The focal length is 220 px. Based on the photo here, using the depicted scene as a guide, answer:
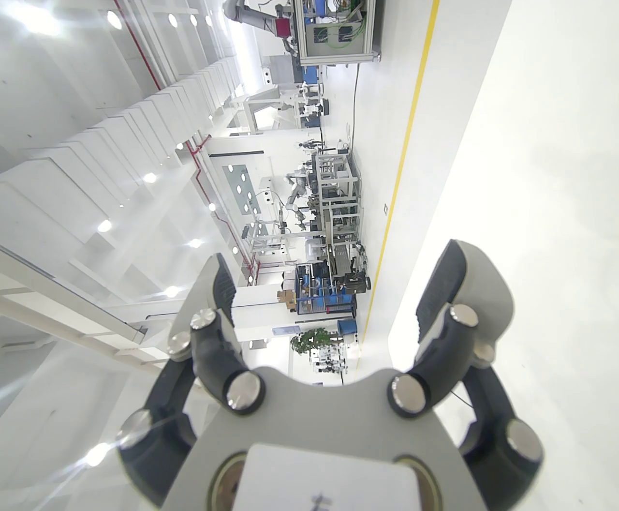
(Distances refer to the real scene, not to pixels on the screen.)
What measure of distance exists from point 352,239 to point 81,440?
5924 mm

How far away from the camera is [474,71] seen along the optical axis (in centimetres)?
123.5

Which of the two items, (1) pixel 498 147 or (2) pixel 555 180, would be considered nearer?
(2) pixel 555 180

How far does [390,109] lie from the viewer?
2458mm

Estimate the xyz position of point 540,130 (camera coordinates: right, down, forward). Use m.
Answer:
(0.207, -0.105, 0.209)

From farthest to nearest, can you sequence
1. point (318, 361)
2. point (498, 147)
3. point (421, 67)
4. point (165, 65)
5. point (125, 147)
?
point (318, 361), point (165, 65), point (125, 147), point (421, 67), point (498, 147)

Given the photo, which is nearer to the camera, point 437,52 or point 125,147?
point 437,52

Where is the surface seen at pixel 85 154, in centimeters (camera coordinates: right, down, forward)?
(-355.8, -124.5, 315.7)

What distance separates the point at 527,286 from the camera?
238 mm

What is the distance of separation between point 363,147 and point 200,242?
16.138ft

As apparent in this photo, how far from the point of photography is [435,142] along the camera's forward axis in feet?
5.420

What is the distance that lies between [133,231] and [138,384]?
10.936 feet

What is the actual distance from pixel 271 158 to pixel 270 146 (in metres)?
0.336

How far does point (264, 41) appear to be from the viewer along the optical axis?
5.336 meters

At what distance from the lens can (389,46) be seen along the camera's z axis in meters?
2.338

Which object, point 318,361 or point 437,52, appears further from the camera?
point 318,361

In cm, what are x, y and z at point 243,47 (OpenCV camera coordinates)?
(-216.1, -490.9, 553.0)

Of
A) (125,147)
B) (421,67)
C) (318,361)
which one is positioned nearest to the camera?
(421,67)

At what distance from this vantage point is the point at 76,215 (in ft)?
10.439

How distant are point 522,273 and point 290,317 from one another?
600.4 cm

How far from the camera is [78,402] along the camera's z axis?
3.588 meters

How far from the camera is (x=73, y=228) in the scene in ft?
10.369

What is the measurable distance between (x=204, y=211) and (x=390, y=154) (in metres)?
5.502
